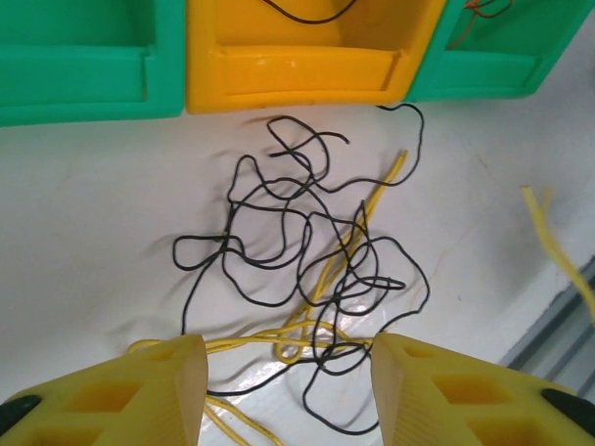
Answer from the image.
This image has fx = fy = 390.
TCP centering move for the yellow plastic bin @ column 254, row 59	Left: 14 mm; up: 60 mm
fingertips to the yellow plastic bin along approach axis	103 mm
